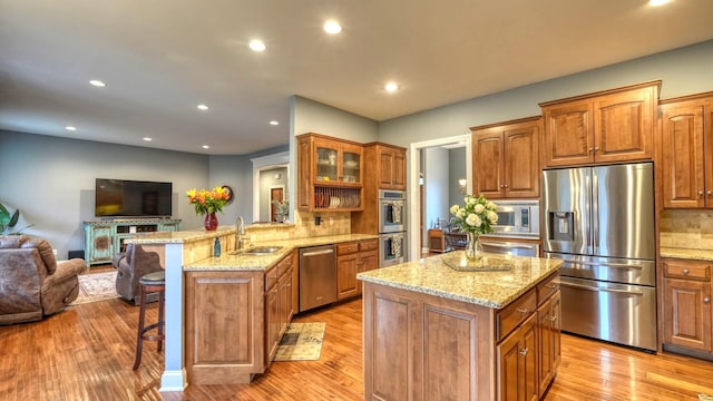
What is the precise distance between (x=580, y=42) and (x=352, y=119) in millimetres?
3189

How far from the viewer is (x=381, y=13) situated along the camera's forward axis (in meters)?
2.58

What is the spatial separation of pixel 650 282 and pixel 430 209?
702 centimetres

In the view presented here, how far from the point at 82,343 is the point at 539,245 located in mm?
4920

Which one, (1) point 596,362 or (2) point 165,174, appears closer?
(1) point 596,362

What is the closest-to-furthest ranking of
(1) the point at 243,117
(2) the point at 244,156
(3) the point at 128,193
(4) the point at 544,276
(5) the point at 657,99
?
(4) the point at 544,276
(5) the point at 657,99
(1) the point at 243,117
(3) the point at 128,193
(2) the point at 244,156

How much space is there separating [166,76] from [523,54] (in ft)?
13.1

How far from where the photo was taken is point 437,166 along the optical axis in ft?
34.0

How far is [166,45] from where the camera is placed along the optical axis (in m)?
3.05

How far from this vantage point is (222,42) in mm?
3014

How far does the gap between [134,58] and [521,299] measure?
162 inches

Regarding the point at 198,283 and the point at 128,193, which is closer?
the point at 198,283

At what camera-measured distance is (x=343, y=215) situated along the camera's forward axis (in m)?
5.29

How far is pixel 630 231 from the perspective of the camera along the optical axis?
9.95 ft

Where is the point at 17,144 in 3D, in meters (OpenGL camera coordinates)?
(-7.05, 1.17, -6.65)

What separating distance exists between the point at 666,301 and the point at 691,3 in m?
2.49

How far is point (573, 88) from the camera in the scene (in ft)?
12.5

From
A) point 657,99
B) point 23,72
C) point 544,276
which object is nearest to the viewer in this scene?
point 544,276

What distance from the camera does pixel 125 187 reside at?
7.82m

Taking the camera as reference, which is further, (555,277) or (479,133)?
(479,133)

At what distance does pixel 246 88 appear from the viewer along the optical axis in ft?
13.9

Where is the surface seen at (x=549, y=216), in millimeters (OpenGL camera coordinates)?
(2106, -176, -3490)

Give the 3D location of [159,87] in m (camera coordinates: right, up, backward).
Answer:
(-2.56, 1.47, -4.16)
